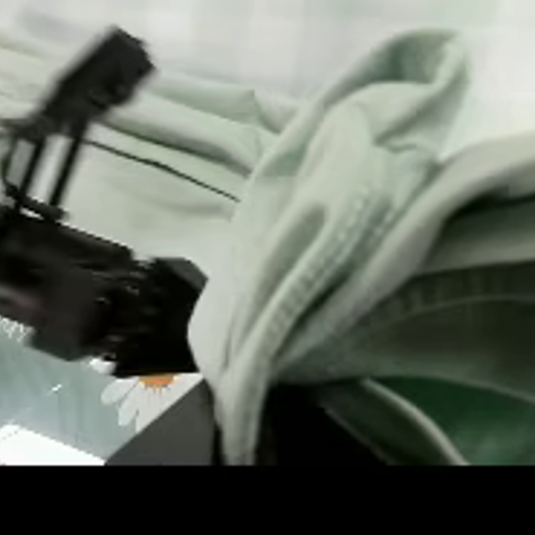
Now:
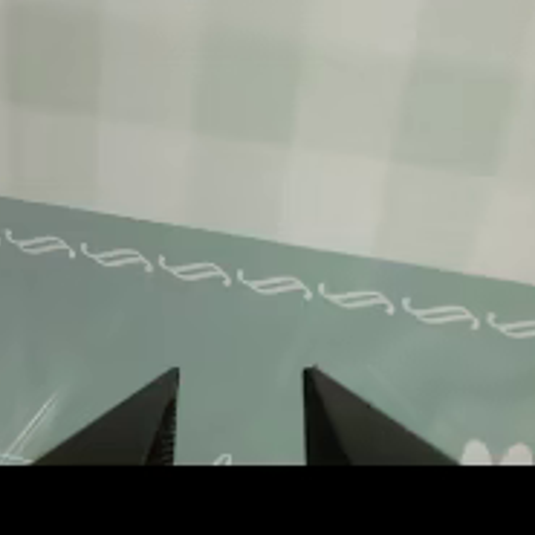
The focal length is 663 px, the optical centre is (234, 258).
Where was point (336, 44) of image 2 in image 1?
[493, 83]
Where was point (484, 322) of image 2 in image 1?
out of view
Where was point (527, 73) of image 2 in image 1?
out of view
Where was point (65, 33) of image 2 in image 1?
[311, 82]
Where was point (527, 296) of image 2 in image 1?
out of view
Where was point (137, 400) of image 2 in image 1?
on the gripper
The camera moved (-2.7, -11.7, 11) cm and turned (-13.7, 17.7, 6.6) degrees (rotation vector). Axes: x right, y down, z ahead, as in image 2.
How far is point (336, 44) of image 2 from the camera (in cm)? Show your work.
Same point in image 1: (493, 83)
Lens distortion: small
Corrected for the turn = (493, 83) rotated by (13.7, -17.7, -6.6) degrees = (258, -102)
Shift in y = -102 - 44 = -146 px
Pixels from centre = -102 - 258 = -360 px
Depth = (focal length * move down - pixels from centre * move ahead) / shift = (663 * (-11.7) - (-360) * 11) / (-146) = (-7757.1 - (-3960)) / (-146) = -3797.1 / (-146) = 26.0 cm
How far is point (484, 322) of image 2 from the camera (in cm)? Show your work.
Same point in image 1: out of view, so can't triangulate
Estimated depth: about 29.4 cm
